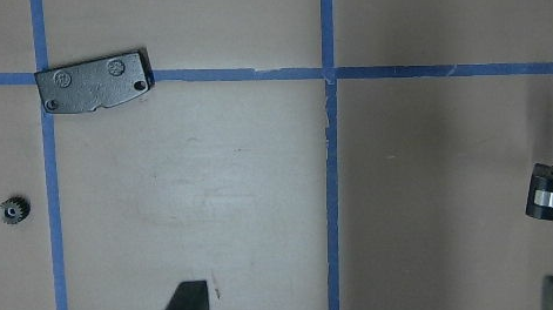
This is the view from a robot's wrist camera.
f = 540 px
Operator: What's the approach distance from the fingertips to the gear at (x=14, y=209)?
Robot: 11.5 in.
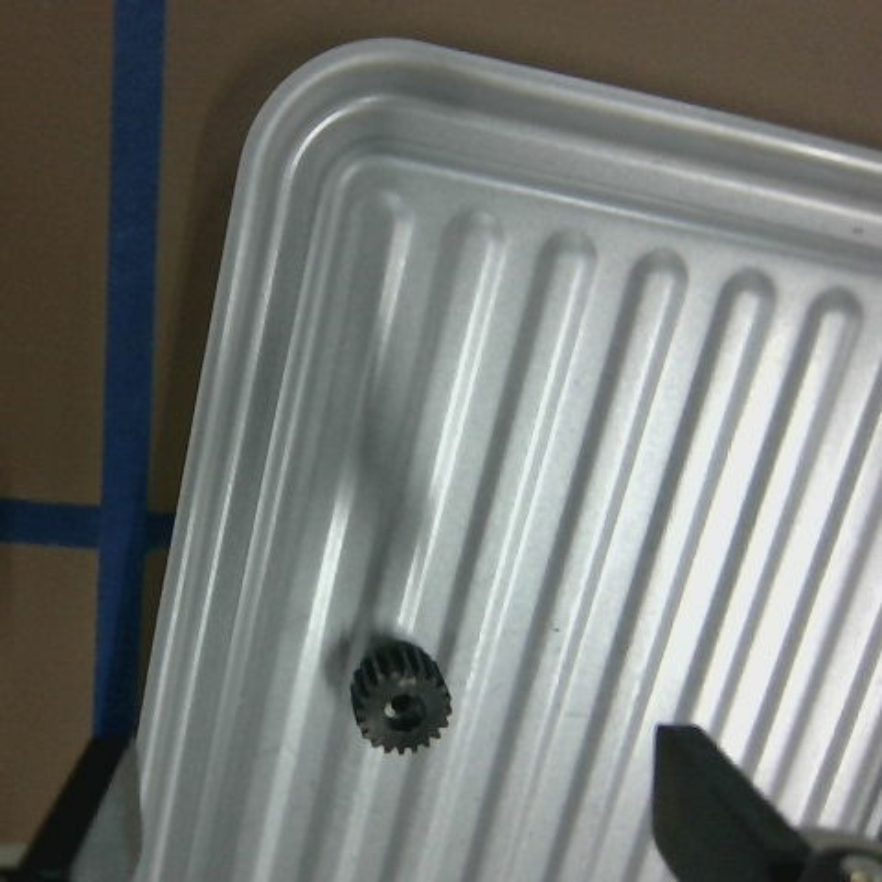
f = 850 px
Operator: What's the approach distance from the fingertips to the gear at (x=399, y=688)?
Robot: 0.9 in.
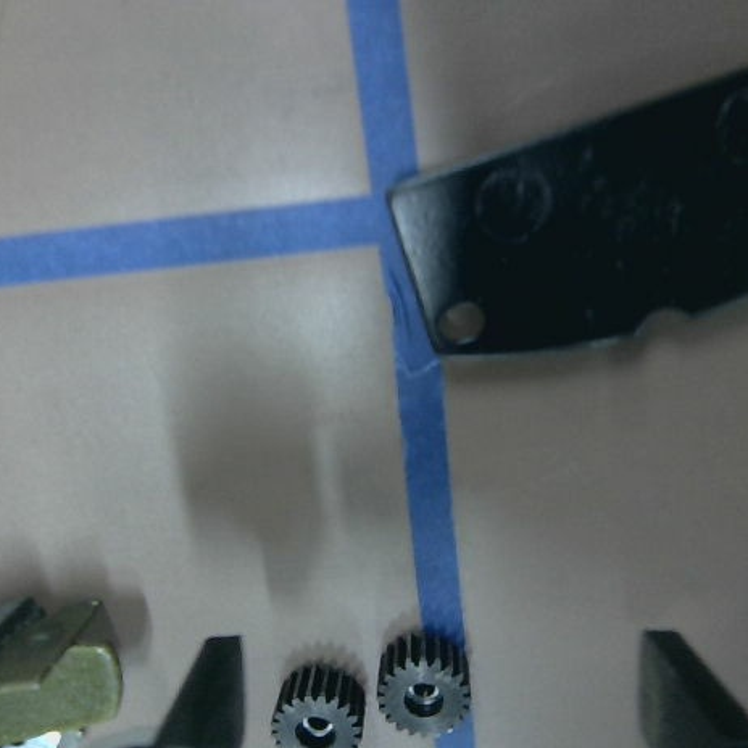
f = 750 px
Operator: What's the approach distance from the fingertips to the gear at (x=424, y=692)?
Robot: 0.6 in.
